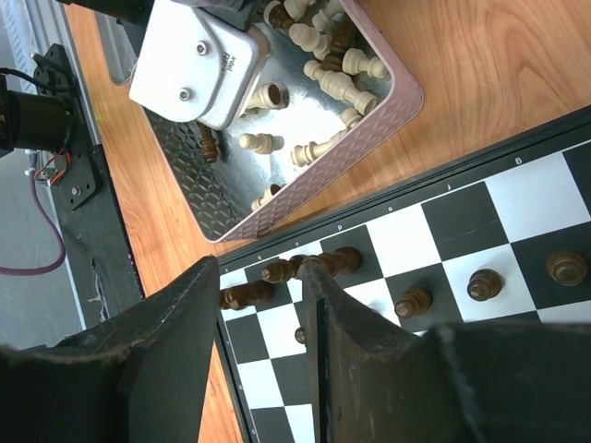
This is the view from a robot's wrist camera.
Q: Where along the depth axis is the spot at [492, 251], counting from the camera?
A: About 21.4 cm.
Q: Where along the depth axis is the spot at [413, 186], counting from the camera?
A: About 23.4 cm.
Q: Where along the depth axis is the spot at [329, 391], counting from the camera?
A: About 7.2 cm.
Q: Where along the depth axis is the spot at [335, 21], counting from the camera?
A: About 26.2 cm.
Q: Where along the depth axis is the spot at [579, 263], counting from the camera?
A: About 17.9 cm.
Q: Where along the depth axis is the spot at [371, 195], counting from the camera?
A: About 24.8 cm.
